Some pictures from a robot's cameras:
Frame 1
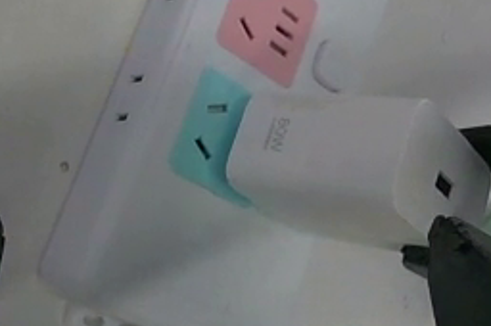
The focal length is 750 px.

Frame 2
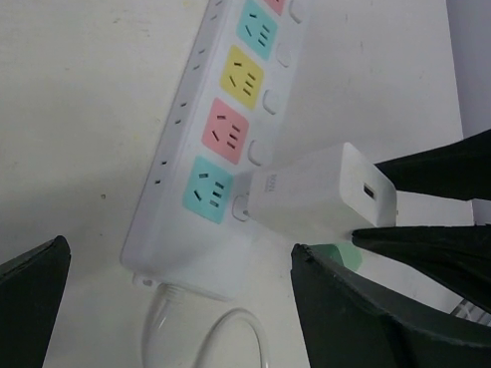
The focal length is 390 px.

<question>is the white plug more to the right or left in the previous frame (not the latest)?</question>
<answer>right</answer>
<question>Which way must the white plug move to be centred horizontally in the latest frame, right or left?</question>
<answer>left</answer>
